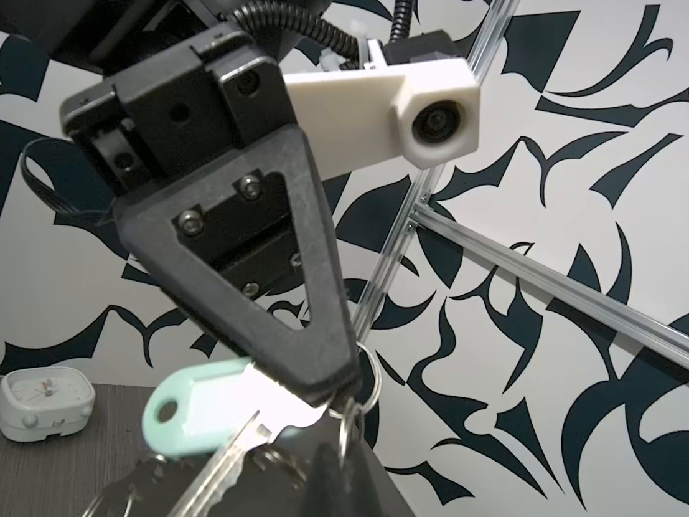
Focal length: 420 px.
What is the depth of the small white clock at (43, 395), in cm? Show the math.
Real span ≈ 8.6 cm
Edge pixels: (39, 367), (49, 434)
Span in the image = √((49 - 39)² + (434 - 367)²) = 68 px
Distance = focal length · real span / span in the image = 420 · 8.6 / 68 = 53.1 cm
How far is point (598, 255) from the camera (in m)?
0.577
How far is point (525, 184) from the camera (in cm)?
69.4
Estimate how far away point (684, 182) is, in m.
0.520
